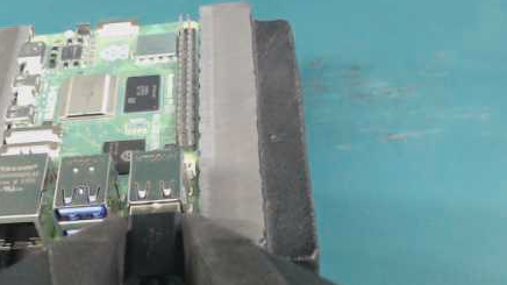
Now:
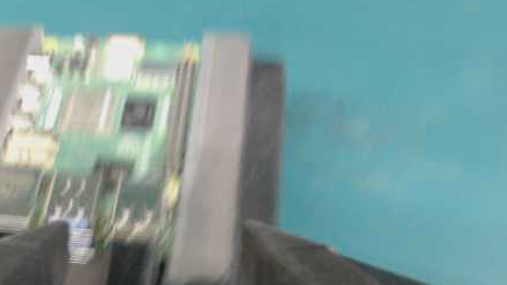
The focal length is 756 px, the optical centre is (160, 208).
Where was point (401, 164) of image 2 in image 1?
[428, 114]
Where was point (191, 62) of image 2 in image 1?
[190, 33]
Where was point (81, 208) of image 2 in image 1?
[93, 195]
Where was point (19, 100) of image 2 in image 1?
[13, 97]
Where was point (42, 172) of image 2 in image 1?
[46, 165]
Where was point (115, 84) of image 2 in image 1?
[113, 66]
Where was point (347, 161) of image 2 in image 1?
[369, 119]
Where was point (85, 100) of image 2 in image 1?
[83, 87]
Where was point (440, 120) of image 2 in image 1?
[462, 64]
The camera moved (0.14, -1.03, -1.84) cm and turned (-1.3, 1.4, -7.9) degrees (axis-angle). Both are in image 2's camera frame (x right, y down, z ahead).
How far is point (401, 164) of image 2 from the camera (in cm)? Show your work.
Same point in image 1: (428, 114)
Lens distortion: small
Corrected for the turn = (428, 114) rotated by (1.3, -1.4, 7.9) degrees = (420, 134)
Disparity in y = 134 - 164 = -30 px
Pixels from centre = 134 - 208 = -74 px
Depth = (focal length * move down - pixels from centre * move ahead) / disparity = (756 * (-1.03) - (-74) * (-1.84)) / (-30) = (-778.68 - 136.16) / (-30) = -914.84 / (-30) = 30.5 cm
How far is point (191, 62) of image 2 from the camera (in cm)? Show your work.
Same point in image 1: (190, 33)
Lens distortion: small
Corrected for the turn = (190, 33) rotated by (1.3, -1.4, 7.9) degrees = (197, 20)
Disparity in y = 20 - 62 = -42 px
Pixels from centre = 20 - 208 = -188 px
Depth = (focal length * move down - pixels from centre * move ahead) / disparity = (756 * (-1.03) - (-188) * (-1.84)) / (-42) = (-778.68 - 345.92) / (-42) = -1124.6 / (-42) = 26.8 cm
